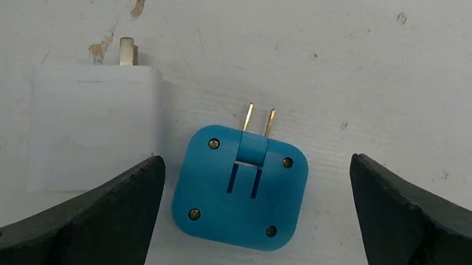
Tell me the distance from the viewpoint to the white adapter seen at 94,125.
0.151 meters
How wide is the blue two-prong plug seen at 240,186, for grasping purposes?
0.064 meters
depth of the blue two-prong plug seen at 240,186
0.177 meters
